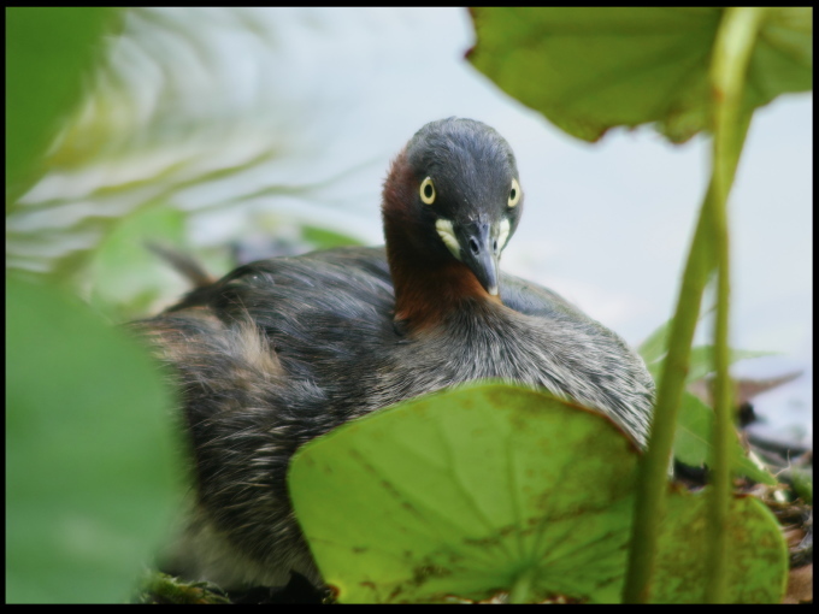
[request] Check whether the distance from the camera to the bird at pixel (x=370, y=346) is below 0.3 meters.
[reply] Nope.
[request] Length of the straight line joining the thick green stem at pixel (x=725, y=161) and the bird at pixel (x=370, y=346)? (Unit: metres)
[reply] 0.170 meters.
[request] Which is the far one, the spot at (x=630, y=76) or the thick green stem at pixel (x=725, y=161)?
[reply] The spot at (x=630, y=76).
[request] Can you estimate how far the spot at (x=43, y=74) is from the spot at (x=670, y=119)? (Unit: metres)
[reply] 0.177 meters.
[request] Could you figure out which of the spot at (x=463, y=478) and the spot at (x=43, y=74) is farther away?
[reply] The spot at (x=463, y=478).
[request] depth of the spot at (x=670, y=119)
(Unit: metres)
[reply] 0.332 meters.
